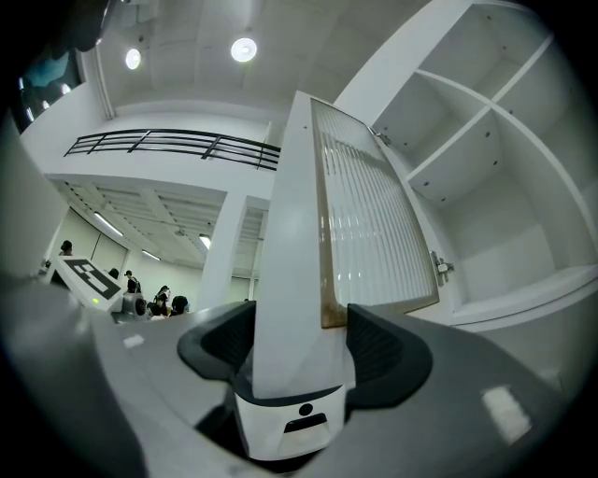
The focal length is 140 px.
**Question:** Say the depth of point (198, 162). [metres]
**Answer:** 1.346 m

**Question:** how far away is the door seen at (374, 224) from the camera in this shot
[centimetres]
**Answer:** 16.7 cm

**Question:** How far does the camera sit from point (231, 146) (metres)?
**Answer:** 1.838 m

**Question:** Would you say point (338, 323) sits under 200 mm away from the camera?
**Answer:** yep

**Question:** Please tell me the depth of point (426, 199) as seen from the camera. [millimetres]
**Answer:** 302 mm

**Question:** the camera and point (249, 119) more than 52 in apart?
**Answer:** yep

